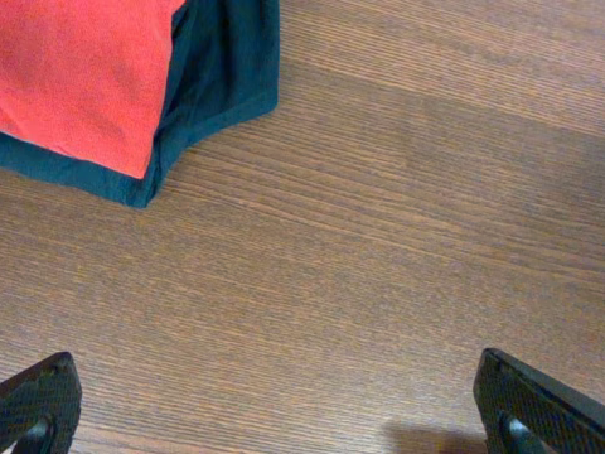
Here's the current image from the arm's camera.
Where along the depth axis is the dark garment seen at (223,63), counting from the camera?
24.9 cm or so.
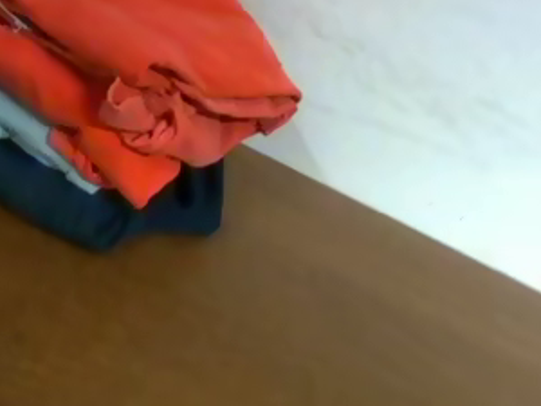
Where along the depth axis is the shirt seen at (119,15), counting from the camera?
32.5 cm or so.
